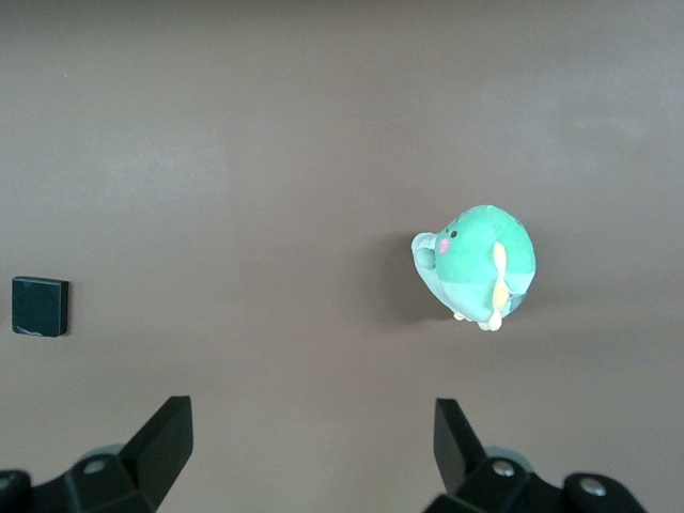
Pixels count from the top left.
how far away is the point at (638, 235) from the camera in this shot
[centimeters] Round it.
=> About 58 cm.
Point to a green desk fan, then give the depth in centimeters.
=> No green desk fan in view, so I can't say.
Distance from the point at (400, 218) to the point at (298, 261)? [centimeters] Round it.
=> Somewhere around 16 cm.
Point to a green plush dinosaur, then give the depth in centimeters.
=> (477, 262), 41 cm
